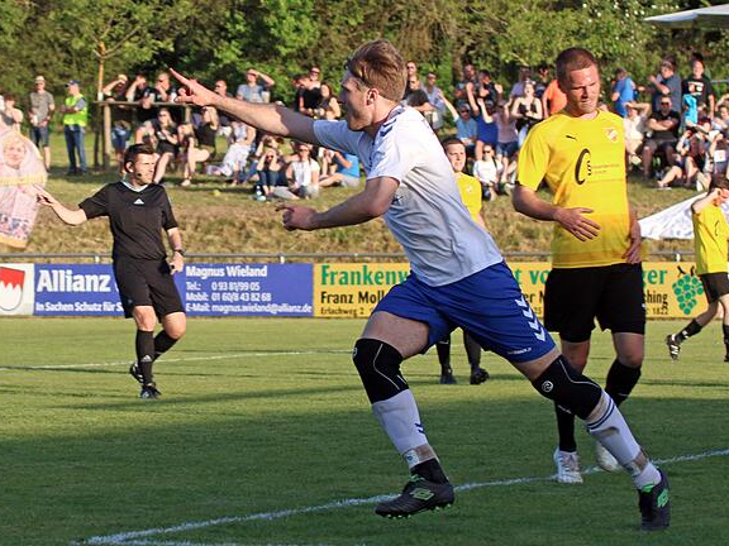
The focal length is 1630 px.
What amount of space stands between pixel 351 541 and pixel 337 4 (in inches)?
1579

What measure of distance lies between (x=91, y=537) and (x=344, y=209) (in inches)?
67.0

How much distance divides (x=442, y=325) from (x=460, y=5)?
4040 cm

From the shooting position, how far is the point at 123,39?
47.2 meters

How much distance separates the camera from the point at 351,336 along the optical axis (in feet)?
76.4

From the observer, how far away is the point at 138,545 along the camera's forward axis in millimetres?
6346

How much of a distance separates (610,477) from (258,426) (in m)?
3.39

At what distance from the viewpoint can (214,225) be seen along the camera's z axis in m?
33.3

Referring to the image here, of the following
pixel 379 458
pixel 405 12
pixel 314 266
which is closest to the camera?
pixel 379 458

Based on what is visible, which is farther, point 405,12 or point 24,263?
point 405,12

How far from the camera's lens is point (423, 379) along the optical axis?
15.5 m

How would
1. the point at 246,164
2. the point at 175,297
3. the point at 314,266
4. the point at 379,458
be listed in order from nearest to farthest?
the point at 379,458 → the point at 175,297 → the point at 314,266 → the point at 246,164

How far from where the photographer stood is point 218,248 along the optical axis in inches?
1301

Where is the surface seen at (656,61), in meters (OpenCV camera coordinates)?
(9.06, -6.58, 50.57)

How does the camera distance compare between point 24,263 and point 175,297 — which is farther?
point 24,263

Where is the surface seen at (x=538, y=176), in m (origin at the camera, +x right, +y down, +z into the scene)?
(0.89, -0.50, 8.33)

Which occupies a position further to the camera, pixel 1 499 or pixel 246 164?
pixel 246 164

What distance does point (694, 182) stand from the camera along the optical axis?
3264 cm

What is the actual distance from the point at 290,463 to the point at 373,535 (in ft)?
7.97

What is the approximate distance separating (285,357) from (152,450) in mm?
9396

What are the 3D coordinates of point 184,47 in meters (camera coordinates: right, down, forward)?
(-5.39, -6.75, 48.67)

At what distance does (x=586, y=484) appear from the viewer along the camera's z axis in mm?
8060

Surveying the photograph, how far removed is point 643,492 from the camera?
666 centimetres
